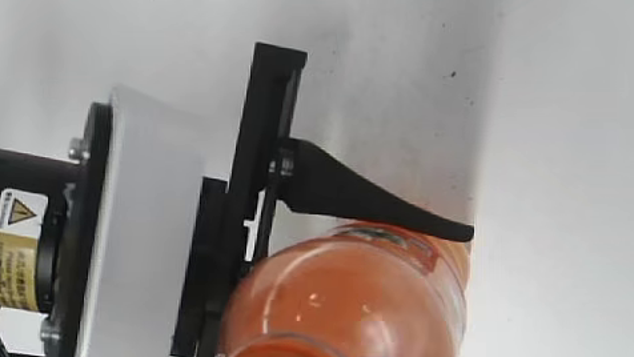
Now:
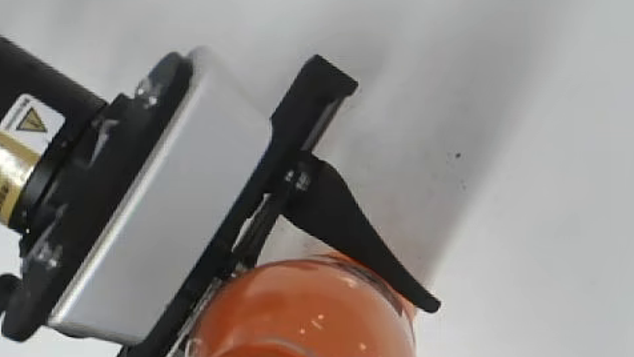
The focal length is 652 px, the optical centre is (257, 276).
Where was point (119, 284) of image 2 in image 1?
[120, 334]
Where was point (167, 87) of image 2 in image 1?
[93, 138]
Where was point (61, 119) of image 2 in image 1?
[44, 198]
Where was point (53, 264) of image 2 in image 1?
[56, 337]
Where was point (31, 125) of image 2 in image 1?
[20, 215]
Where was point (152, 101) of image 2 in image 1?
[86, 156]
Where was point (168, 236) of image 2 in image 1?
[147, 273]
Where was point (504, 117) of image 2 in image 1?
[485, 17]
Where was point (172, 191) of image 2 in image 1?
[133, 231]
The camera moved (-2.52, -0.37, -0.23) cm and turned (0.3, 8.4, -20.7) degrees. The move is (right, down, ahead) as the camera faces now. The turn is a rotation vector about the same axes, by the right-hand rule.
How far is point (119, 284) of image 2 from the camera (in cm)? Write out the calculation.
Match in image 1: (120, 334)
Lens distortion: small
Without the rotation = (120, 334) rotated by (-0.3, -8.4, 20.7) degrees = (5, 268)
Parallax in x = 5 - 119 = -114 px
Pixels from centre = 5 - 257 = -252 px
Depth = (focal length * move right - pixels from centre * move ahead) / parallax = (652 * (-2.52) - (-252) * (-0.23)) / (-114) = (-1643.04 - 57.96) / (-114) = -1701 / (-114) = 14.9 cm
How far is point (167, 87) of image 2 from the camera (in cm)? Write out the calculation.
Match in image 1: (93, 138)
Lens distortion: small
Without the rotation = (93, 138) rotated by (-0.3, -8.4, 20.7) degrees = (52, 67)
Parallax in x = 52 - 167 = -115 px
Pixels from centre = 52 - 257 = -205 px
Depth = (focal length * move right - pixels from centre * move ahead) / parallax = (652 * (-2.52) - (-205) * (-0.23)) / (-115) = (-1643.04 - 47.15) / (-115) = -1690.19 / (-115) = 14.7 cm
